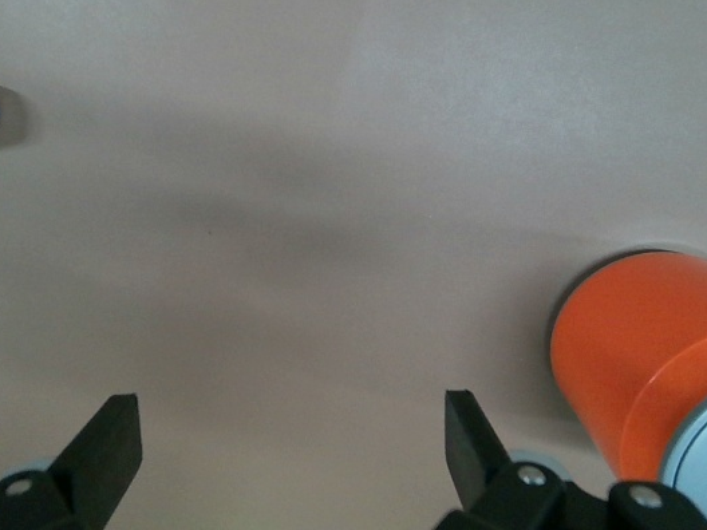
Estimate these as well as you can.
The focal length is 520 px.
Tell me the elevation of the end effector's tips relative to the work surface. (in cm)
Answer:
34.5 centimeters
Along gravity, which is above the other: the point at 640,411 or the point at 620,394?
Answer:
the point at 640,411
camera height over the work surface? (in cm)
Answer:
49.1 centimeters
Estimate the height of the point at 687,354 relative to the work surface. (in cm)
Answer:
16.7 centimeters
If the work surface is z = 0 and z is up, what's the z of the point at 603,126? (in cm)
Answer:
0.0 centimeters
